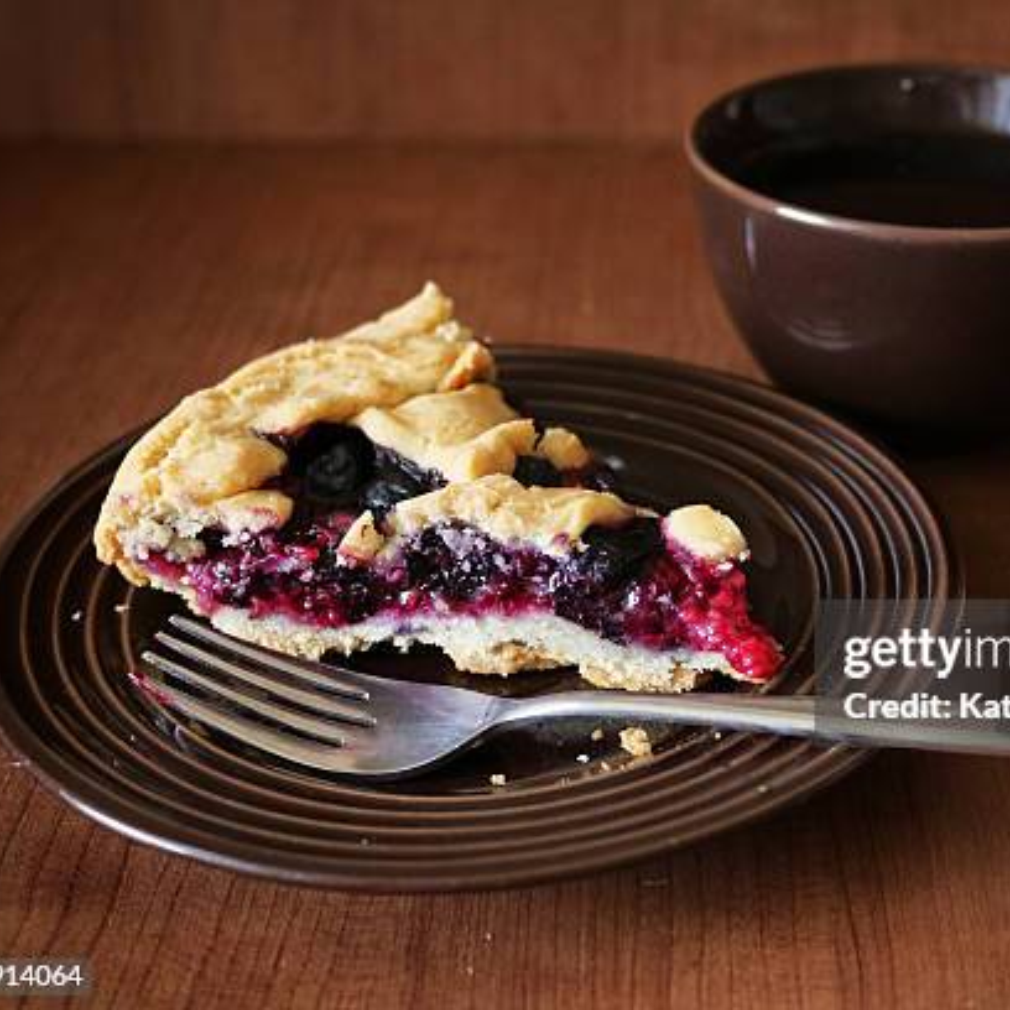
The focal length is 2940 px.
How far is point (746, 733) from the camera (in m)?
0.47
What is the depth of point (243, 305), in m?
0.65
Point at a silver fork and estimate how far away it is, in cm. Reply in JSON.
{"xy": [464, 716], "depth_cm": 48.2}
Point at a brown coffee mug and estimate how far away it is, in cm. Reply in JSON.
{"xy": [961, 278], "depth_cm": 54.2}
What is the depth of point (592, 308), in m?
0.65
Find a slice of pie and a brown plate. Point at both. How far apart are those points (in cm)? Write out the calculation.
Slice of pie: pixel (422, 518), depth ≈ 51.1 cm
Brown plate: pixel (553, 766), depth ≈ 47.5 cm
Offset in the image plane ≈ 4.7 cm
Depth offset = 51.1 - 47.5 = 3.6 cm
Total distance = sqrt(offset in the image plane^2 + depth offset^2) = sqrt(4.7^2 + 3.6^2) = 5.9 cm
